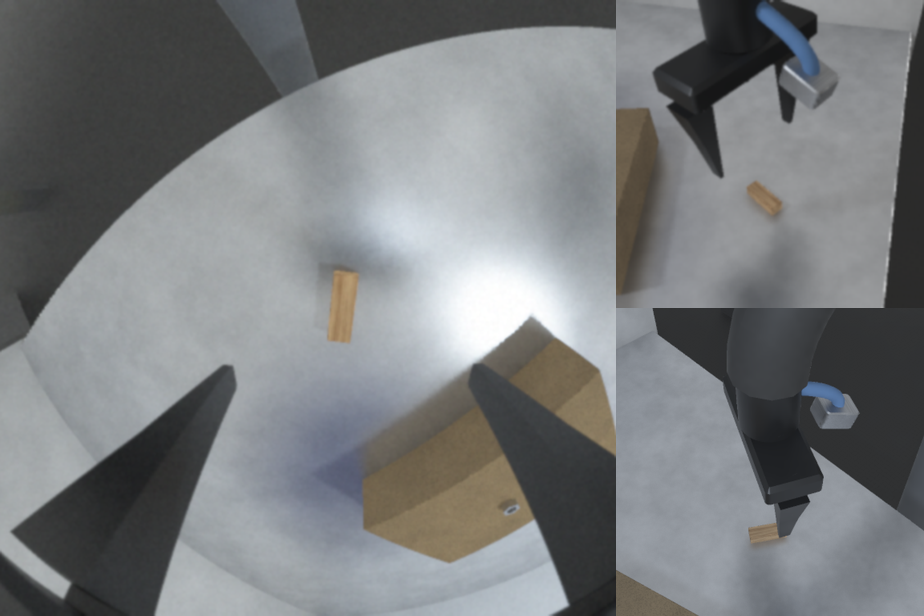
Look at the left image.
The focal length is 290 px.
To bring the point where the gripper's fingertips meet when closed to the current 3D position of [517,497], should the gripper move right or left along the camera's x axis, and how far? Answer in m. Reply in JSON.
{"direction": "right", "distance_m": 0.175}

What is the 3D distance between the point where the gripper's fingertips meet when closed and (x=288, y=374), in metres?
0.136

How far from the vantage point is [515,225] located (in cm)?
18.2

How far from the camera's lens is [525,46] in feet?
0.414

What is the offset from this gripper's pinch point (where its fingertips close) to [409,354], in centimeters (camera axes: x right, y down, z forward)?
(6.3, 0.8, 10.5)

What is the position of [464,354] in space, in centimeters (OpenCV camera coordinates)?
(13.3, 4.0, 22.1)

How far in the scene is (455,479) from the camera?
19.1 centimetres

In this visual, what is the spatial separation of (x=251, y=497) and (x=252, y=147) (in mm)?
385

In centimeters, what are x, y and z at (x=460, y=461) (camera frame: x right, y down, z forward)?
(12.6, 13.2, 20.2)

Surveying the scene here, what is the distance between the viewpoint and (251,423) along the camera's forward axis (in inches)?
10.86

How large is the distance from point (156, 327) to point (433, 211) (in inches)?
10.23

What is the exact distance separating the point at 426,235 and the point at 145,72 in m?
1.216

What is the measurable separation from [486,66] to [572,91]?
94 millimetres

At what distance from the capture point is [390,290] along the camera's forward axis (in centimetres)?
21.5

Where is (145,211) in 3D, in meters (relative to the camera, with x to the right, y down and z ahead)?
(-0.145, -0.083, 0.224)

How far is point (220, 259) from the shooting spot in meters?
0.227

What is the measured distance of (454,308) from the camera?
0.211m

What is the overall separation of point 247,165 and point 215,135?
777 mm

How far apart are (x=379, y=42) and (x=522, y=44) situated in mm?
772

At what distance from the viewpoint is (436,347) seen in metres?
0.223

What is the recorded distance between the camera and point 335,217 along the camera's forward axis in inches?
8.03

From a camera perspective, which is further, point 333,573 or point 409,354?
point 333,573

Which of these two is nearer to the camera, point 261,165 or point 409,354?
point 261,165

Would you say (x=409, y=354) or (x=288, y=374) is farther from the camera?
(x=288, y=374)

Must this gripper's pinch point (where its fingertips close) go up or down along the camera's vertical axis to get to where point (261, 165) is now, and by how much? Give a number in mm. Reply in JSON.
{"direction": "up", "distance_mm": 135}
